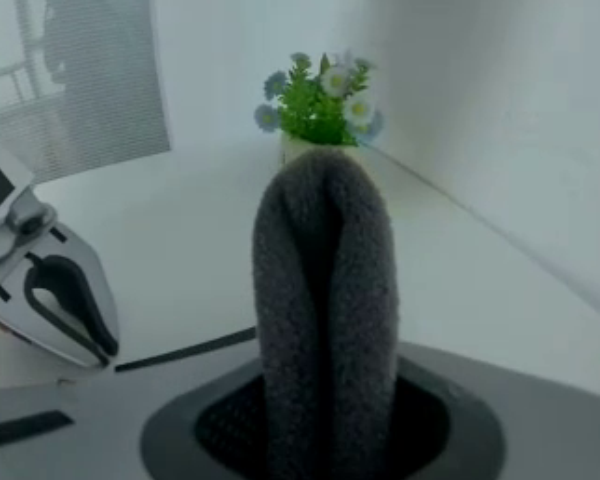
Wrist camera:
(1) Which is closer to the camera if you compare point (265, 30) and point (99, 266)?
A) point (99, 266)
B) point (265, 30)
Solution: A
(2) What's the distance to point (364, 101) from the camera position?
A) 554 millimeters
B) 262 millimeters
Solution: B
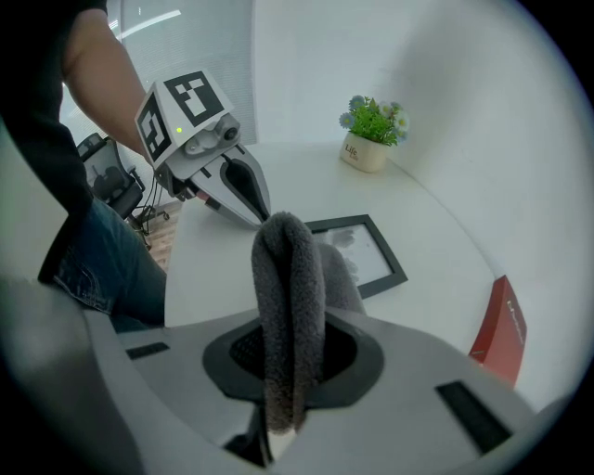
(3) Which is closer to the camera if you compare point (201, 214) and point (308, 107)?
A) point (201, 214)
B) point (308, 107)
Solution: A
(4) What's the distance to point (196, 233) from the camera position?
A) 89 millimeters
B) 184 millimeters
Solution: B
